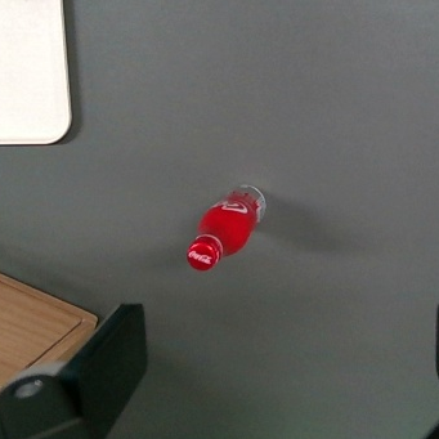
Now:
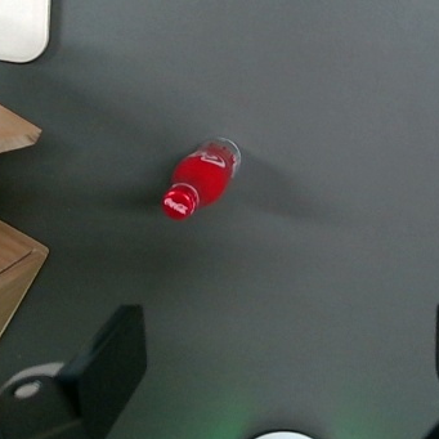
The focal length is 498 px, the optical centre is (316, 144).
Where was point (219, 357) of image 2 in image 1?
[275, 404]
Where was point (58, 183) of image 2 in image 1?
[97, 251]
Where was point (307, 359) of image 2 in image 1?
[363, 396]
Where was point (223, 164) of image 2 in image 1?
[245, 210]
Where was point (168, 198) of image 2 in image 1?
[192, 251]
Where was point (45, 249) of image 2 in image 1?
[94, 317]
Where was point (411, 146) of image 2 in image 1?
[431, 163]
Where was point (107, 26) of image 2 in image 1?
[122, 96]
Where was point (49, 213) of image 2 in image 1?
[92, 281]
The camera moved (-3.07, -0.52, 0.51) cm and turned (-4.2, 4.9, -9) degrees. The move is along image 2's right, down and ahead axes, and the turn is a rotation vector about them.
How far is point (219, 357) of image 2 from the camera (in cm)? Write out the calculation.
Match in image 1: (275, 404)
Lens distortion: small
Without the rotation = (275, 404) rotated by (4.2, -4.9, 9) degrees = (197, 350)
Shift in x = 197 − 219 = -22 px
Pixels from centre = 197 − 316 = -119 px
Depth = (focal length × move right − pixels from centre × move ahead) ÷ shift = (498 × (-3.07) − (-119) × 0.51) ÷ (-22) = (-1528.86 − (-60.69)) ÷ (-22) = -1468.17 ÷ (-22) = 66.7 cm
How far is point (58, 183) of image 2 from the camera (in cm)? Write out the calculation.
Match in image 1: (97, 251)
Lens distortion: small
Without the rotation = (97, 251) rotated by (4.2, -4.9, 9) degrees = (35, 177)
Shift in x = 35 − 58 = -23 px
Pixels from centre = 35 − 316 = -281 px
Depth = (focal length × move right − pixels from centre × move ahead) ÷ shift = (498 × (-3.07) − (-281) × 0.51) ÷ (-23) = (-1528.86 − (-143.31)) ÷ (-23) = -1385.55 ÷ (-23) = 60.2 cm
